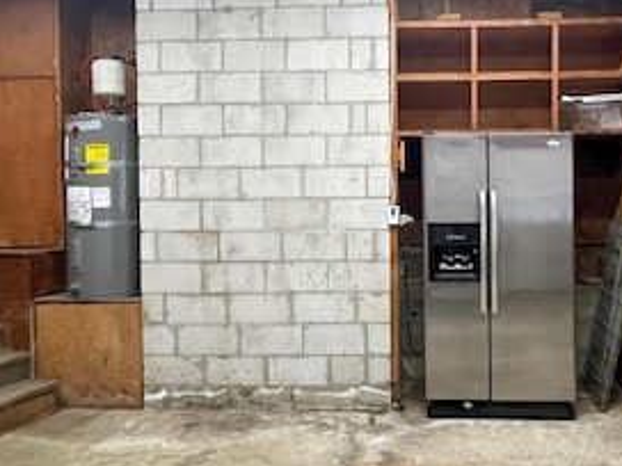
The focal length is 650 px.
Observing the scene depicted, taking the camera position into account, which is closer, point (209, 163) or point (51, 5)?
point (209, 163)

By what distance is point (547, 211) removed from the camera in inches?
144

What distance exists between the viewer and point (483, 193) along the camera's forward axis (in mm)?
3702

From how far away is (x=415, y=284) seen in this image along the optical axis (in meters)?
4.57

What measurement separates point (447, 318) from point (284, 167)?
1377 millimetres

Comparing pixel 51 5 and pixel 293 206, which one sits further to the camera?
pixel 51 5

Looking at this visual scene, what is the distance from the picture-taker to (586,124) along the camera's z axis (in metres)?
3.87

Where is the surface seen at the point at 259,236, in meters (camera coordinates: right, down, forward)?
(-0.29, 0.02, 4.21)

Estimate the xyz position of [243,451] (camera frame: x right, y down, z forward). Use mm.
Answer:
(-317, 1135, 3564)

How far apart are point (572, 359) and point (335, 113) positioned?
82.1 inches

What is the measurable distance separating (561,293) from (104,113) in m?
3.17

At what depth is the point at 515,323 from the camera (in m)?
3.73

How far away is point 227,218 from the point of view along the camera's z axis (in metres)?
4.26

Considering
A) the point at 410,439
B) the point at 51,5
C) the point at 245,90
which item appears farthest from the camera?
the point at 51,5

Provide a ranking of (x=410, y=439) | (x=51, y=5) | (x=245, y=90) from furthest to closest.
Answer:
(x=51, y=5) → (x=245, y=90) → (x=410, y=439)

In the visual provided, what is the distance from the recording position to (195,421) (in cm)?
411

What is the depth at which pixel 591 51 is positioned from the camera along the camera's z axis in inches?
163

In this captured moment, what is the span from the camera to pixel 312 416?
4.05m

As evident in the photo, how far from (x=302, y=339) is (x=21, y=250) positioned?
7.01 feet

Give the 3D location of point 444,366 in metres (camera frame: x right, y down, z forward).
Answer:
(0.82, 0.80, 3.85)

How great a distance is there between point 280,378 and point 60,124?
2.49 m

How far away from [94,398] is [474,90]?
3096 mm

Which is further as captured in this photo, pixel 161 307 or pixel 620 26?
pixel 161 307
